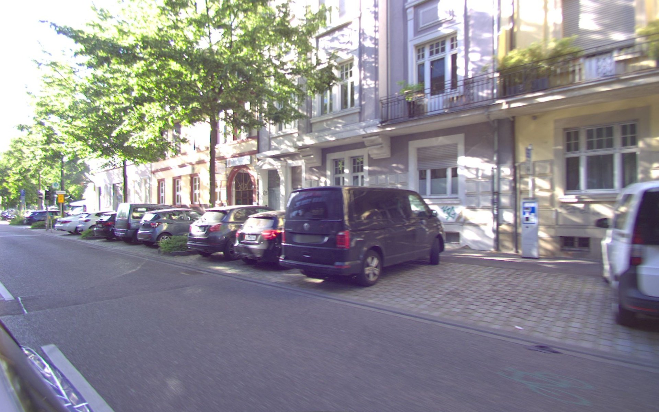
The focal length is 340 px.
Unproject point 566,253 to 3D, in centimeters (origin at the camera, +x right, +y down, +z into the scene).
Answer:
(679, 133, 963)

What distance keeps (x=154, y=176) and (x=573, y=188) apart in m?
28.1

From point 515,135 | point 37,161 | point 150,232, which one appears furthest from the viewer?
point 37,161

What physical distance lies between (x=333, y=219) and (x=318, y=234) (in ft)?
1.53

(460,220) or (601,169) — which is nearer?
(601,169)

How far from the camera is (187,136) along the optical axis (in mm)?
24624

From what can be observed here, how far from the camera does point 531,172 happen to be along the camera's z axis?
9.64 m

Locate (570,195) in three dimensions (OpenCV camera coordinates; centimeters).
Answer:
(707, -26, 984)

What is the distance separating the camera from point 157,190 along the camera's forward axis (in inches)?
1099

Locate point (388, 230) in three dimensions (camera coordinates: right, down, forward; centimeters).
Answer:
(130, 51, 696)

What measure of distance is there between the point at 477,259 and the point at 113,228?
591 inches

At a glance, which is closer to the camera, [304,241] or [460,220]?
[304,241]

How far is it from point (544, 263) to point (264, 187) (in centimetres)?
1359

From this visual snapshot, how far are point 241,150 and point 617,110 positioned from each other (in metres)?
16.9

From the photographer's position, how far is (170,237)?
13.7m

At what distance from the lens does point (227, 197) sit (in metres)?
21.0

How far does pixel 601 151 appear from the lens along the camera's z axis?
940 centimetres

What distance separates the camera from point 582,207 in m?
9.46

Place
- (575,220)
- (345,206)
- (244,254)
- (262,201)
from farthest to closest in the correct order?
(262,201)
(575,220)
(244,254)
(345,206)

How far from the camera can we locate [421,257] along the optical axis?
26.7 feet

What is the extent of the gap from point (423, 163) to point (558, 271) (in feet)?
19.7

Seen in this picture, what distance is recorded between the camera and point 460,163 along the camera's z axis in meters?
11.7

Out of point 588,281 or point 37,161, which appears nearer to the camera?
point 588,281
